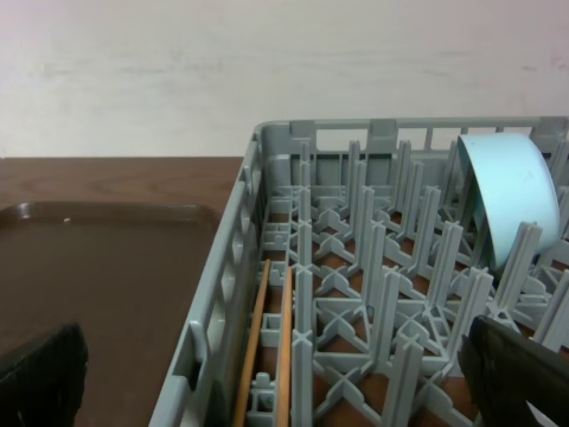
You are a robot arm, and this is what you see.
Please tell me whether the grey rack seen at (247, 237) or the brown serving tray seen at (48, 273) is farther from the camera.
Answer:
brown serving tray
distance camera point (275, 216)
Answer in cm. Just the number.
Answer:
44.6
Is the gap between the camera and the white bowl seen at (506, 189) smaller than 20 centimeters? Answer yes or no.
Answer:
No.
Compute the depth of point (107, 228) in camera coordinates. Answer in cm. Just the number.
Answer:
44.3
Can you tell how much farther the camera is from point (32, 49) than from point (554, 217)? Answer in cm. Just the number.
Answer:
26.2
